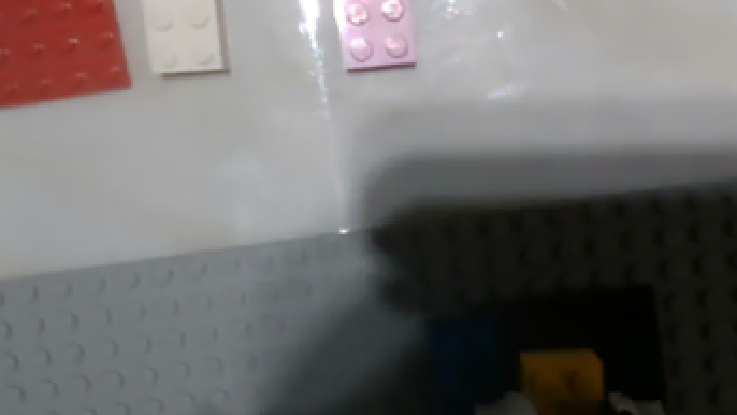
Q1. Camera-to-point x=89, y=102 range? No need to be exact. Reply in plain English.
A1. The photo places point x=89, y=102 at a depth of 23 cm.

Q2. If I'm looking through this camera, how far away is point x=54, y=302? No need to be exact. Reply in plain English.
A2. The distance from the camera to point x=54, y=302 is 23 cm.

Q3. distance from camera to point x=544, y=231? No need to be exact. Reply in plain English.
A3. Point x=544, y=231 lies at roughly 23 cm from the camera.

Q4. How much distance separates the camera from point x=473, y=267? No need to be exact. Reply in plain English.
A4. The distance between the lens and point x=473, y=267 is 23 cm.

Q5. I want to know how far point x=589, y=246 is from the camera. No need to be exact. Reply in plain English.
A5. The camera sees point x=589, y=246 at a depth of 23 cm.

